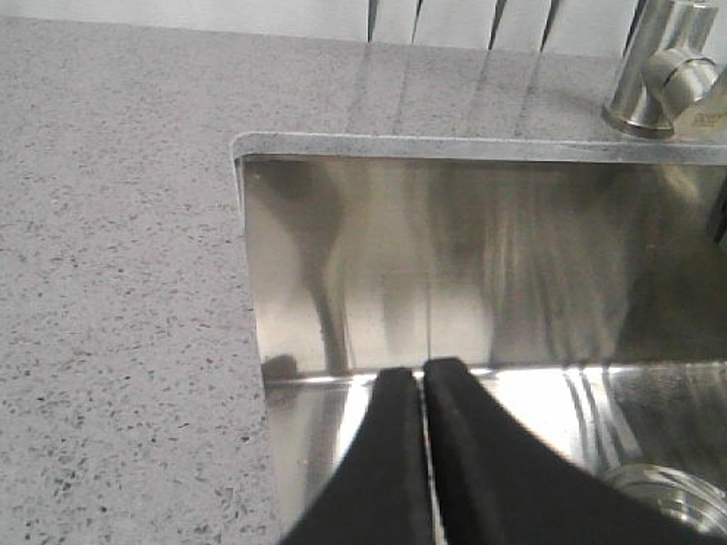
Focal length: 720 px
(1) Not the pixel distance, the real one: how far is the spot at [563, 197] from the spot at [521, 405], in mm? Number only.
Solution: 160
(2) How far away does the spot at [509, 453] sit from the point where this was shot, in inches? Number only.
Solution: 3.3
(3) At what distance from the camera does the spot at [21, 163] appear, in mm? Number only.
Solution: 348
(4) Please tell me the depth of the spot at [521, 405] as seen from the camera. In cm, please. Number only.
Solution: 55.0
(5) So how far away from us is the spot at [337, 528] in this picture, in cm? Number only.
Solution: 7.3
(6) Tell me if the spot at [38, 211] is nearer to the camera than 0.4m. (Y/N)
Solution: Y
